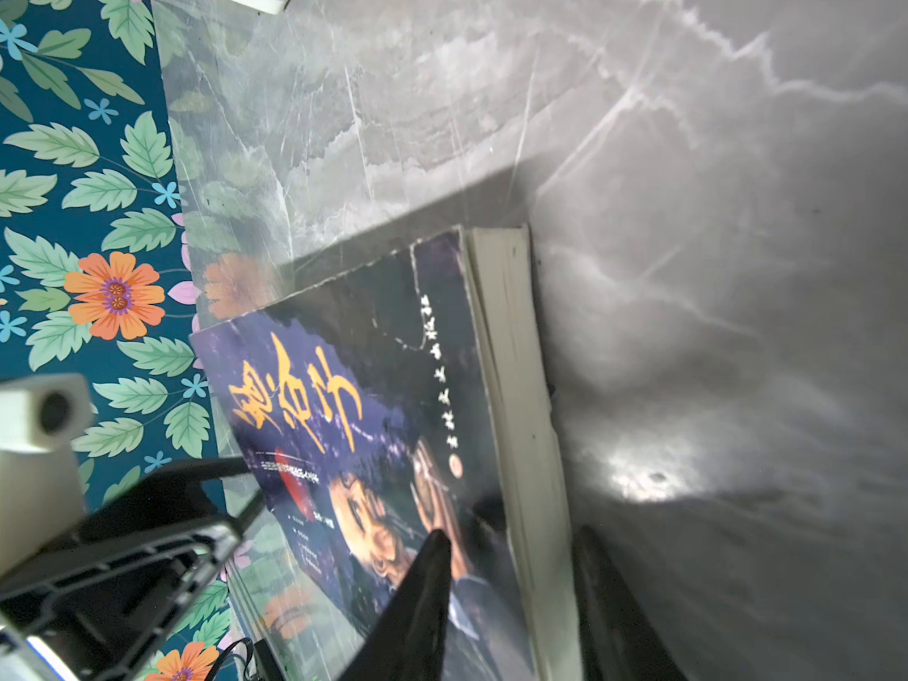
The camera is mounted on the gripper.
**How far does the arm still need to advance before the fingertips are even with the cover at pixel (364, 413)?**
34 millimeters.

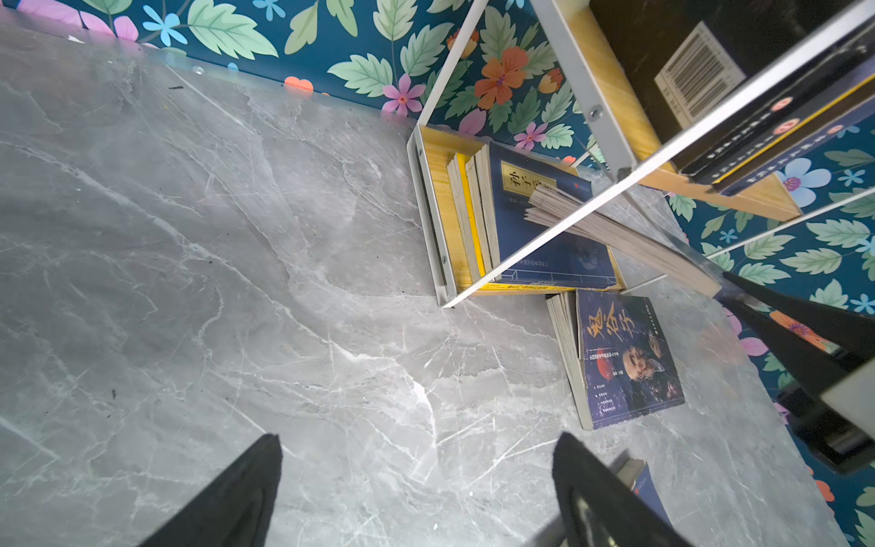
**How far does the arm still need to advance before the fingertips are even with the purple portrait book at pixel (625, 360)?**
247 millimeters.

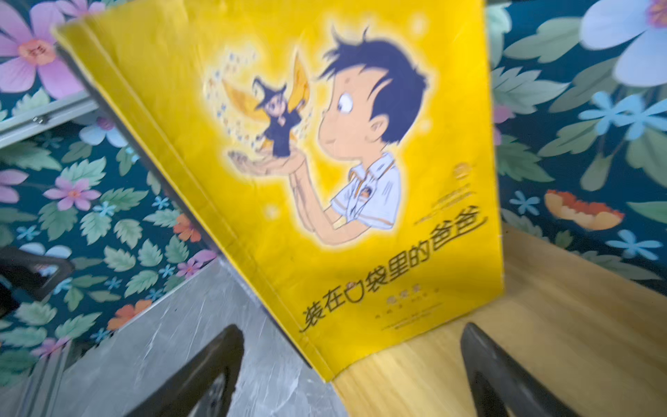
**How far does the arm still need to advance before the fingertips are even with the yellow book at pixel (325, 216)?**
44 millimeters.

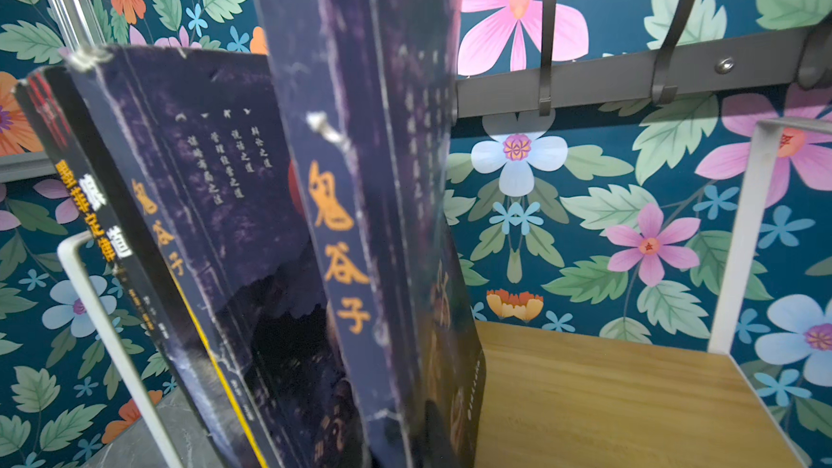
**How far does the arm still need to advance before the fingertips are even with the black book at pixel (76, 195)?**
53 millimeters.

